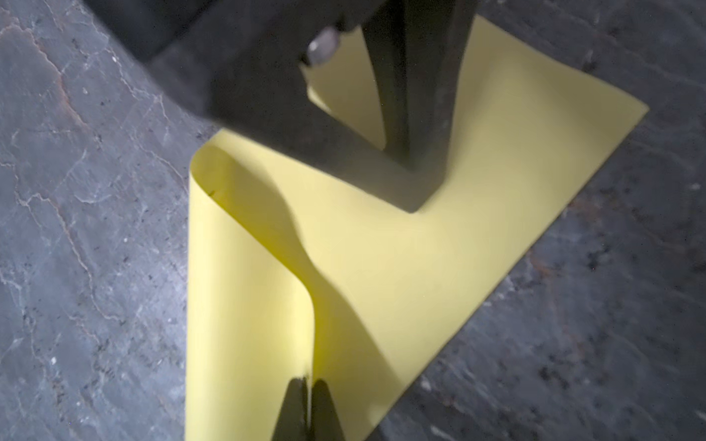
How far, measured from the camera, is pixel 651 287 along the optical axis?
0.325 feet

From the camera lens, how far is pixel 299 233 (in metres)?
0.107

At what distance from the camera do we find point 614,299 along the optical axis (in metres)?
0.099

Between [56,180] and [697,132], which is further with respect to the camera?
[56,180]

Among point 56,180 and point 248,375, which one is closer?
point 248,375

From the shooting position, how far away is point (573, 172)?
0.341 feet

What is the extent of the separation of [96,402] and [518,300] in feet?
0.472

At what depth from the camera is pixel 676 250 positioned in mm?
100

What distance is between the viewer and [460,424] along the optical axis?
9.9cm

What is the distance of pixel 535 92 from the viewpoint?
4.23 inches

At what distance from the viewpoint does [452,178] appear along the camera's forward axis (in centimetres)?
10.6

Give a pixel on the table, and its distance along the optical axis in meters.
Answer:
[8, 213], 0.128 meters

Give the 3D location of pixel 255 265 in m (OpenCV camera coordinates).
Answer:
(-0.032, 0.014, 0.107)

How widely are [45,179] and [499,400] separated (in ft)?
0.606

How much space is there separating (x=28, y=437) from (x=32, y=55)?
0.515 ft

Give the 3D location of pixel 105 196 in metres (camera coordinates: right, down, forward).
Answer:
(-0.101, -0.009, 0.123)

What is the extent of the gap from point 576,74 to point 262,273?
112 millimetres
